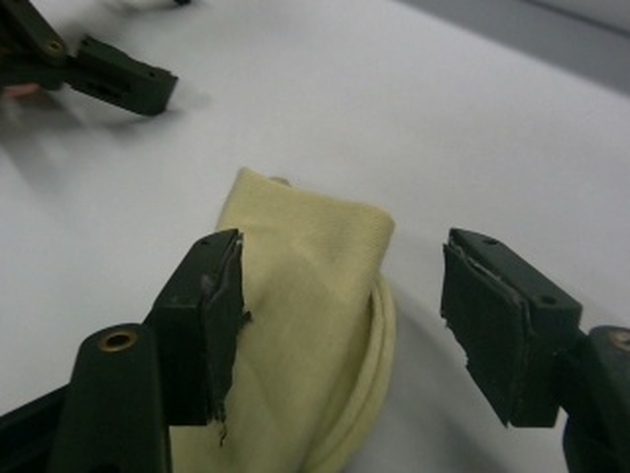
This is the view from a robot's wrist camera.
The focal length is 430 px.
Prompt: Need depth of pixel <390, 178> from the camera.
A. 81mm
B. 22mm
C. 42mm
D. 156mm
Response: D

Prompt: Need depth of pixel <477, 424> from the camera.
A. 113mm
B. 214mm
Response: A

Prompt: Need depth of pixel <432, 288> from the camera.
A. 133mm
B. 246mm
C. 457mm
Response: A

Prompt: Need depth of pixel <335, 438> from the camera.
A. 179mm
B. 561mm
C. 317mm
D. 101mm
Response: D

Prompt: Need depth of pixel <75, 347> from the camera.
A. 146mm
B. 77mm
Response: A

